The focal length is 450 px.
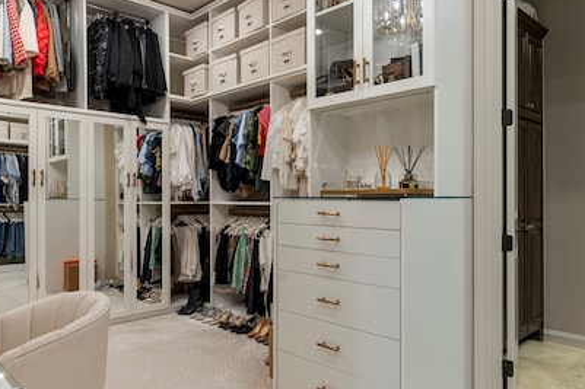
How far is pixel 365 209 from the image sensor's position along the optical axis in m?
1.98

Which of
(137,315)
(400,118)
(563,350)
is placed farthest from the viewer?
(137,315)

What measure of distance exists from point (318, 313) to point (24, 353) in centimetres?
127

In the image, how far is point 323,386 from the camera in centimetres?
211

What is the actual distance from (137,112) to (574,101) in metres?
3.41

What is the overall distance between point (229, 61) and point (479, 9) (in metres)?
2.22

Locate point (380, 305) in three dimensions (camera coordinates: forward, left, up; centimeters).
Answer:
(192, -37, -47)

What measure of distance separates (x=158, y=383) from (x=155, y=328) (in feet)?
3.86

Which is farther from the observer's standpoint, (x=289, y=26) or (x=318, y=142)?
(x=289, y=26)

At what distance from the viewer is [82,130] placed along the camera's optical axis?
3639mm

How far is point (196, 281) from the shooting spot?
423cm

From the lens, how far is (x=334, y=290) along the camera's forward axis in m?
2.09

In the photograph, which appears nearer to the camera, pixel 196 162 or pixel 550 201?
pixel 550 201

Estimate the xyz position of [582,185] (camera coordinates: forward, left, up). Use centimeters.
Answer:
(327, -206, 6)

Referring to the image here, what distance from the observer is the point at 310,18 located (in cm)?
251

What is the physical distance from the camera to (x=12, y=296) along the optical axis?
331cm

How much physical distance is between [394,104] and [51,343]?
191cm

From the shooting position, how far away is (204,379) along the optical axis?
8.56 feet

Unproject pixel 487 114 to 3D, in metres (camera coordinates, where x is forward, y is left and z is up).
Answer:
(2.17, -0.92, 0.38)

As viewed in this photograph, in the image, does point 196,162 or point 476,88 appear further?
point 196,162

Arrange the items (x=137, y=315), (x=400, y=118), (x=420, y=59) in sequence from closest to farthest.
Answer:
(x=420, y=59) < (x=400, y=118) < (x=137, y=315)

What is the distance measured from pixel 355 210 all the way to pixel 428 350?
67 cm

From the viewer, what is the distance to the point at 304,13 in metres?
3.30
